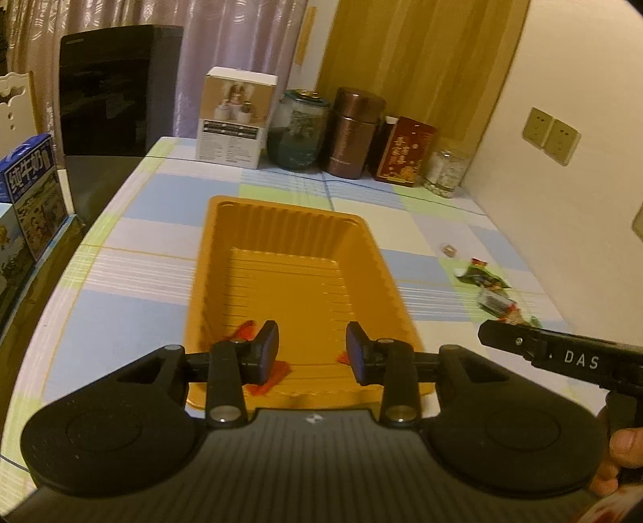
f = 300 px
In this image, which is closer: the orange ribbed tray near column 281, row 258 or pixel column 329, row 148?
the orange ribbed tray near column 281, row 258

